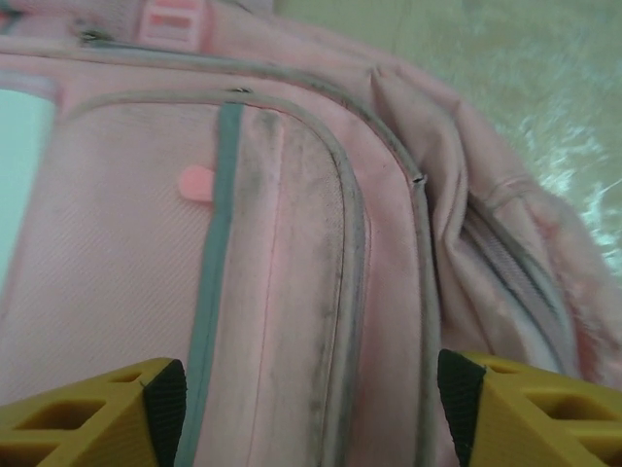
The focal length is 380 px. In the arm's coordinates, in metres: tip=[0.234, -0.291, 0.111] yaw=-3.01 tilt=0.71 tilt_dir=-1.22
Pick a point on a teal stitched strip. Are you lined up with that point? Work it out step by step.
Teal stitched strip: pixel (229, 119)
Spot straight below the gripper: (325, 359)
Gap right in the picture ≈ -0.036 m
Gap up in the picture ≈ 0.086 m
Picture right, in the arm's axes = (cos(yaw), sin(yaw)) = (cos(-3.01), sin(-3.01)) = (-0.991, -0.131)
Picture up, in the arm's axes = (-sin(yaw), cos(yaw)) = (0.131, -0.991)
Move = gap right × picture right + gap up × picture up = -0.036 × (-0.991, -0.131) + 0.086 × (0.131, -0.991) = (0.047, -0.081) m
Target = tip + move = (0.234, -0.291) + (0.047, -0.081) = (0.281, -0.372) m
Distance to move = √(0.047² + (-0.081)²) = 0.094 m
Lined up (within 0.02 m)? 0.094 ≥ 0.02, so no
